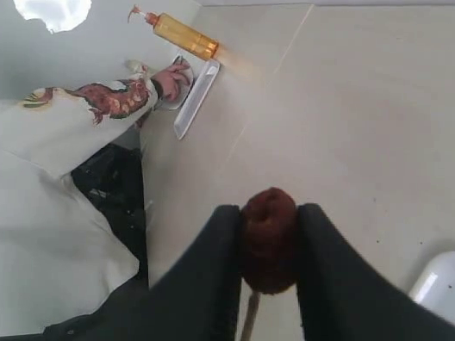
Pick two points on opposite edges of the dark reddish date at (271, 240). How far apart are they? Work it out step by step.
Actual size ≈ 2.6 cm
Opposite edges: (271, 188), (271, 294)
Apparent size = 294 - 188 = 106 px
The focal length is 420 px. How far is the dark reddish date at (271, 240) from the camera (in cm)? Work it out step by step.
Depth = focal length × actual size / apparent size = 420 × 2.6 / 106 = 10.3 cm
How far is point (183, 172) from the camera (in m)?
1.06
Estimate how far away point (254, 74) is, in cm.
91.4
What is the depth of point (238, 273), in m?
0.11
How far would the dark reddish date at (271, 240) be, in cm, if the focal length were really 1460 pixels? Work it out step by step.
Depth = focal length × actual size / apparent size = 1460 × 2.6 / 106 = 35.8 cm
